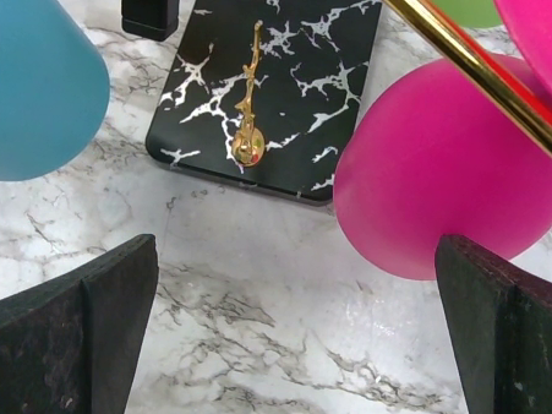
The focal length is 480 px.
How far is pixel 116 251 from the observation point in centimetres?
13.2

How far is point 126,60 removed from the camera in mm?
372

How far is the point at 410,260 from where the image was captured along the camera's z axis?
17.5 centimetres

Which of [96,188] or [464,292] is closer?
[464,292]

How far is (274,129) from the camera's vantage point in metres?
0.342

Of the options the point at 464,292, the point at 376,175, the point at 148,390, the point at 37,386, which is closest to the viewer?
the point at 37,386

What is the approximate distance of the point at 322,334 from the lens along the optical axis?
0.331 metres

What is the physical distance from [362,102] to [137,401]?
26.0 cm

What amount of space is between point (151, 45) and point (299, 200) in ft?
0.551

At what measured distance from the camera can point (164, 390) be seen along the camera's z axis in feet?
1.054

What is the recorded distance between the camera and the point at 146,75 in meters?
0.370

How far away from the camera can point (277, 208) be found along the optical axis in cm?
34.9

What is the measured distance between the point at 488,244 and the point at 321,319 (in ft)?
0.651

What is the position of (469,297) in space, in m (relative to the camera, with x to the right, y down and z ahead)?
(0.048, 0.022, 0.117)

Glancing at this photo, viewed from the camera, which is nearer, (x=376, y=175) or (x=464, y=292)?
(x=464, y=292)

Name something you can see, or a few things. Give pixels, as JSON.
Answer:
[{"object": "pink glass", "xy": [452, 183]}]

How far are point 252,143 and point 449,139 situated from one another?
0.702 feet

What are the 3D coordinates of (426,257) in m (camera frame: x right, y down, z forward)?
(0.053, 0.018, 0.168)
